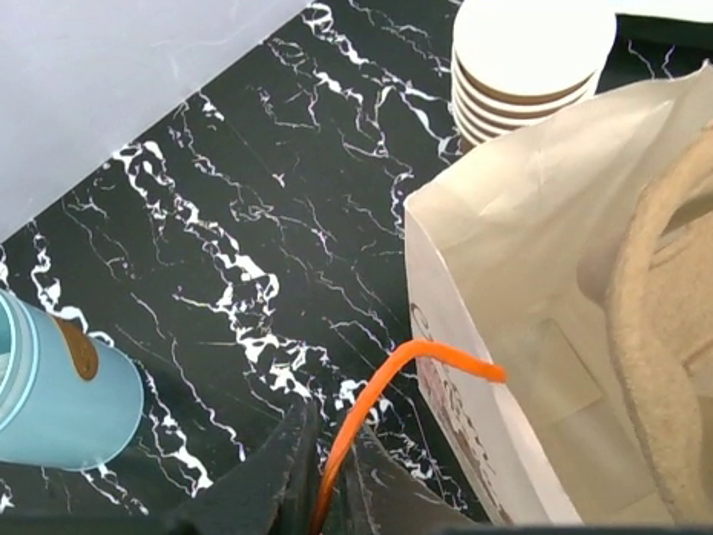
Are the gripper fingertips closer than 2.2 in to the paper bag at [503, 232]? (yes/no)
no
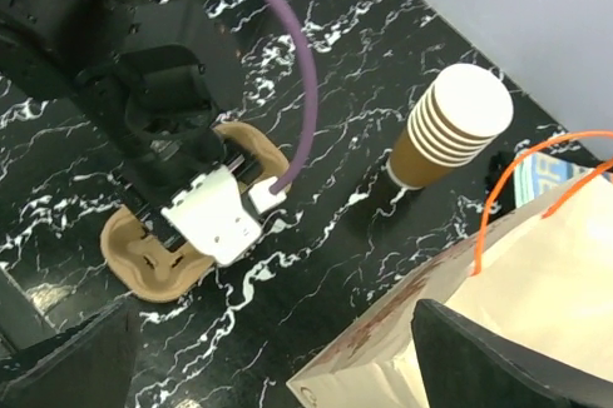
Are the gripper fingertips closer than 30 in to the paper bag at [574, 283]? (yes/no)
yes
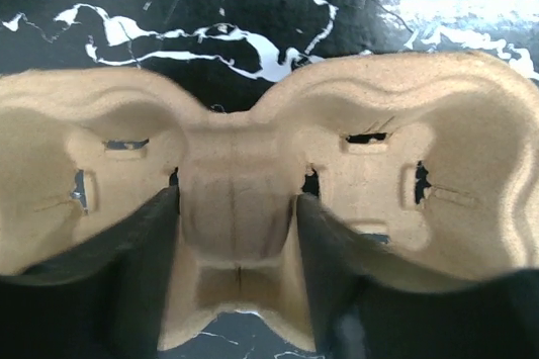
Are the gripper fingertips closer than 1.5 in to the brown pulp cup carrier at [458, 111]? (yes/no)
no
